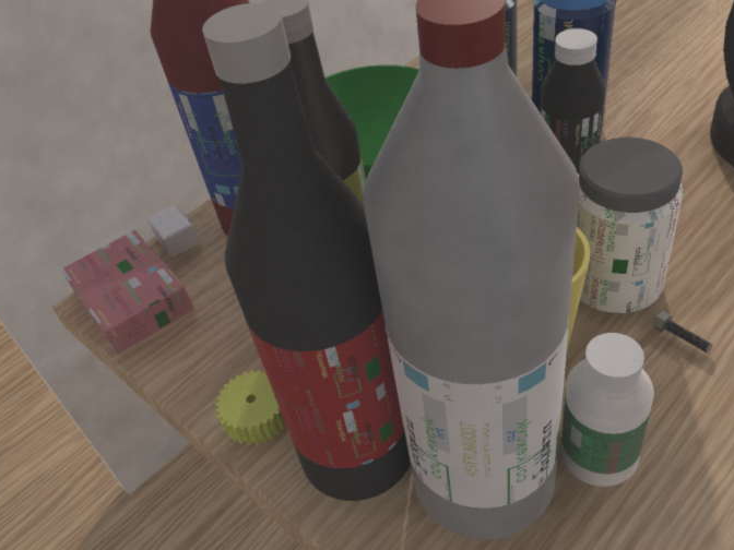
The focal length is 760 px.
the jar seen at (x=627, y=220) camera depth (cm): 47.8
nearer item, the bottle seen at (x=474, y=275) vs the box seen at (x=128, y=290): bottle
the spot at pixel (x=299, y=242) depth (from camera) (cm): 33.0
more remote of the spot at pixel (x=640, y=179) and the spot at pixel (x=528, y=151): spot at pixel (x=640, y=179)
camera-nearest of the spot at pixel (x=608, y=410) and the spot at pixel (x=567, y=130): spot at pixel (x=608, y=410)
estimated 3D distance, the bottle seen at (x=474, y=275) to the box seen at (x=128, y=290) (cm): 38.4
